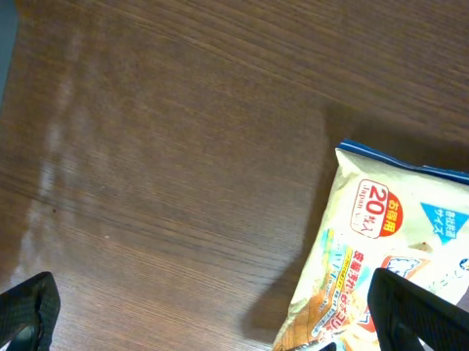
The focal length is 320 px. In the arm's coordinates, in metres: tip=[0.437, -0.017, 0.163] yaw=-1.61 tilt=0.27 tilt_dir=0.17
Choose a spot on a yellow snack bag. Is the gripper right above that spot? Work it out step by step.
Yellow snack bag: pixel (413, 219)
Spot straight below the gripper: (226, 177)
Gap right in the picture: about 0.129 m
Gap up in the picture: about -0.018 m
Picture right, in the arm's axes = (cos(yaw), sin(yaw)) = (cos(-1.61), sin(-1.61)) = (-0.039, -0.999)
Picture up, in the arm's axes = (-sin(yaw), cos(yaw)) = (0.999, -0.039)
Move = gap right * picture right + gap up * picture up = 0.129 * (-0.039, -0.999) + (-0.018) * (0.999, -0.039) = (-0.023, -0.128) m
Target = tip + move = (0.437, -0.017) + (-0.023, -0.128) = (0.414, -0.145) m
Distance to move = sqrt((-0.023)^2 + (-0.128)^2) = 0.130 m
Lined up (within 0.02 m)? 0.130 >= 0.02, so no
